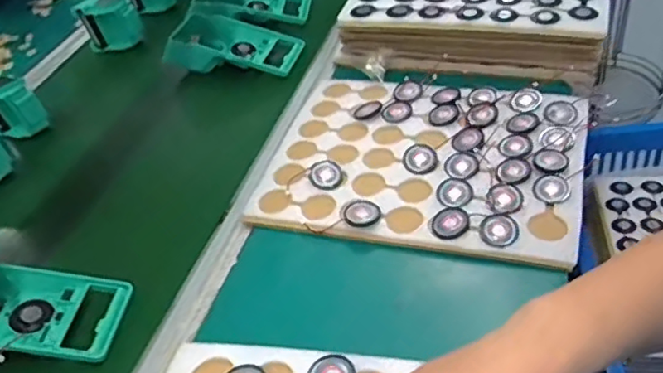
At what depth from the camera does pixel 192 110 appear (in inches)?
32.63

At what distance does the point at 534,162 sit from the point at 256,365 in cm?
33.1

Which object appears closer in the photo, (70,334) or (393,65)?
(70,334)

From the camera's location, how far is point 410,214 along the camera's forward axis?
1.816 ft

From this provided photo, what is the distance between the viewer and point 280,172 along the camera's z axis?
24.65 inches

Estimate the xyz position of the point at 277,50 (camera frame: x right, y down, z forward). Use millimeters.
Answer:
(-77, -197, 862)

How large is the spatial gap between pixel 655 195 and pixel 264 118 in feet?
1.981

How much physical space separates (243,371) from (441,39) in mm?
478

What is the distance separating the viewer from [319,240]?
0.561 metres

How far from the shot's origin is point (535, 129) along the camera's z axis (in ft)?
2.007

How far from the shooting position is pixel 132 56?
38.61 inches

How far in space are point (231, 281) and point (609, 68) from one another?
5.617 feet

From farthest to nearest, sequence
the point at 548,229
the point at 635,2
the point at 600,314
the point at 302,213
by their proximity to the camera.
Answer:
the point at 635,2 → the point at 302,213 → the point at 548,229 → the point at 600,314

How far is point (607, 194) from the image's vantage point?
87.6 centimetres

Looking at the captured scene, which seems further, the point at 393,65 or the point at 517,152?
the point at 393,65

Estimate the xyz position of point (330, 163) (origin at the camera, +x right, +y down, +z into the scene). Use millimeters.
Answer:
(0, -24, 618)

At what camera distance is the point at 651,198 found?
2.775 feet

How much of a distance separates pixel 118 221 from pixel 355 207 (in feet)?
1.275

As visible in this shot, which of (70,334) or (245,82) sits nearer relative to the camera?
(70,334)

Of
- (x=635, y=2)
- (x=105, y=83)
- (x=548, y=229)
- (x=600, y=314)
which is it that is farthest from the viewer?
(x=635, y=2)

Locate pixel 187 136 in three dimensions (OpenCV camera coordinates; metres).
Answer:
(-0.195, -0.068, 0.820)

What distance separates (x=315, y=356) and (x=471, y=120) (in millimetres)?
335

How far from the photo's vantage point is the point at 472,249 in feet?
1.674
